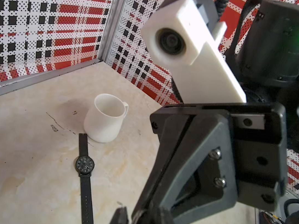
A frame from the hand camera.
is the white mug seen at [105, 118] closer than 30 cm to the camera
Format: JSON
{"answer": false}
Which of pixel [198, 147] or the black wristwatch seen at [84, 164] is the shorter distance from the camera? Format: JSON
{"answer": "pixel [198, 147]"}
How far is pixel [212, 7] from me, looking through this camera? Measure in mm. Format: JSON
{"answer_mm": 125}
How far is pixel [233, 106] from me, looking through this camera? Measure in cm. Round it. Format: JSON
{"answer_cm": 14}
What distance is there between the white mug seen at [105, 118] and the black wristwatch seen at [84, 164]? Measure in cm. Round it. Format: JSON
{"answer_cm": 10}
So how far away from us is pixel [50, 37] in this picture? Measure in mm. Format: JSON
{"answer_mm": 552}
